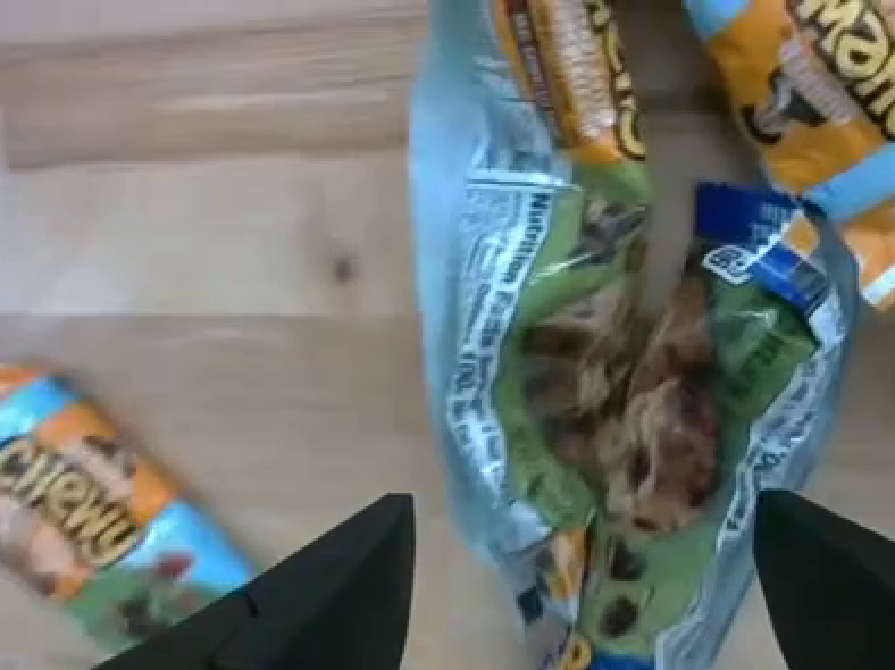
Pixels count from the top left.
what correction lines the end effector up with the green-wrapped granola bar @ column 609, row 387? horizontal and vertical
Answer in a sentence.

To line the gripper up with the green-wrapped granola bar @ column 609, row 387, it should move 3 mm right and 12 mm up.

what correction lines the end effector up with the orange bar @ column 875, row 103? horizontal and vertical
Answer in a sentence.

To line the gripper up with the orange bar @ column 875, row 103, it should move 42 mm right and 60 mm up.

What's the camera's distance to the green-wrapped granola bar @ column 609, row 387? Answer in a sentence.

From where the picture was taken, the green-wrapped granola bar @ column 609, row 387 is about 135 mm away.

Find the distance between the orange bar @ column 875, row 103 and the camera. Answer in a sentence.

The depth of the orange bar @ column 875, row 103 is 112 mm.

